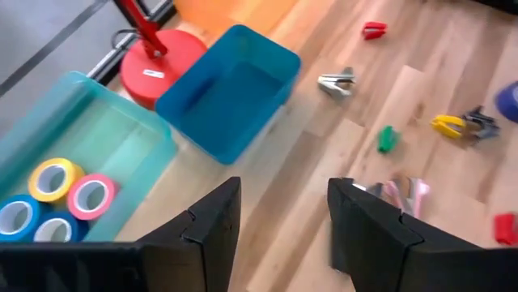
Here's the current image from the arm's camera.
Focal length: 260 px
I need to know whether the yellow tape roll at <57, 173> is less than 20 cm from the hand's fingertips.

no

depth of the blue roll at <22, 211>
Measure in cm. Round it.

34

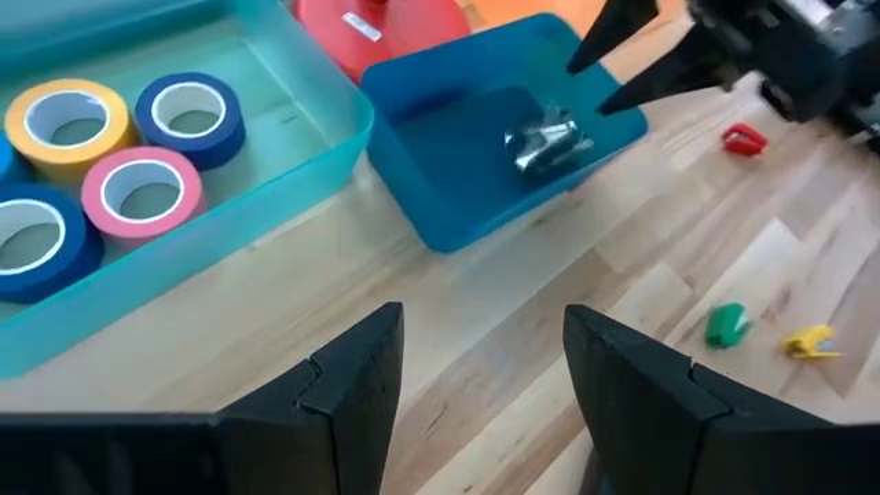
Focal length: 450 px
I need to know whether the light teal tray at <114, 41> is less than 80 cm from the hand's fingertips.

yes

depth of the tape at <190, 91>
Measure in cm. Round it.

29

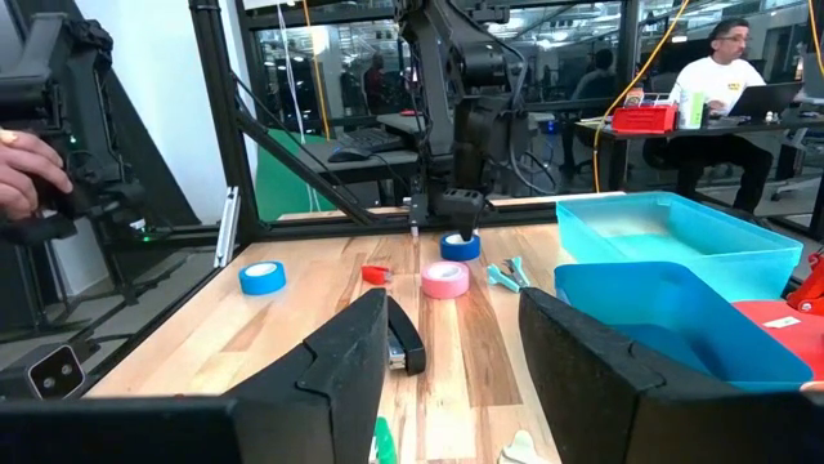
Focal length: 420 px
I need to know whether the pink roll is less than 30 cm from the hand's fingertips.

no

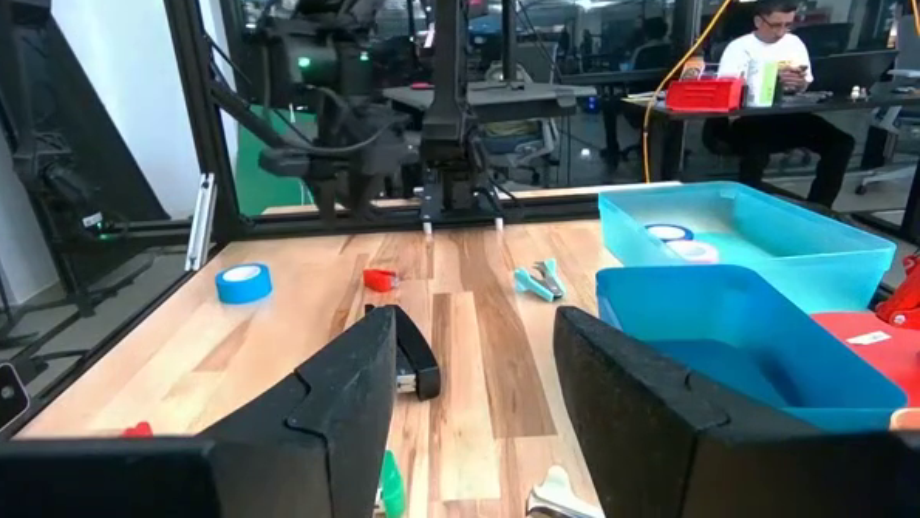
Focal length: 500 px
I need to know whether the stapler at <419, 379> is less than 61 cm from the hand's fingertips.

yes

